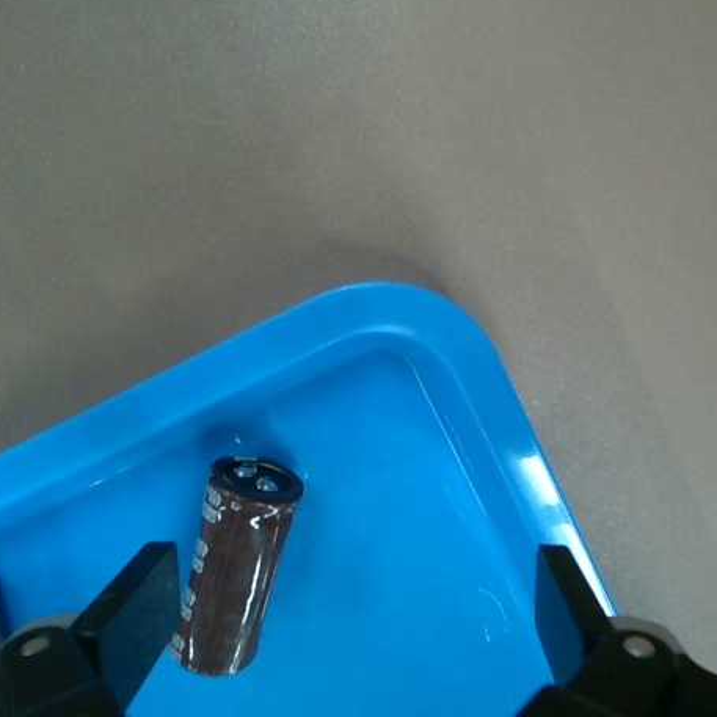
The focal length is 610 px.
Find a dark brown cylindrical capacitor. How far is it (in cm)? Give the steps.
Position in the image: (253, 496)
Endpoints: (211, 673), (261, 461)
Size in pixels = √((261 − 211)² + (673 − 461)²) = 218 px
Real size ≈ 6.5 cm
Distance = focal length × real size / size in pixels = 610 × 6.5 / 218 = 18.2 cm
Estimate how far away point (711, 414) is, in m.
0.20
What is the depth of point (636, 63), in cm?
18.1
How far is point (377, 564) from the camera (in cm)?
21.0
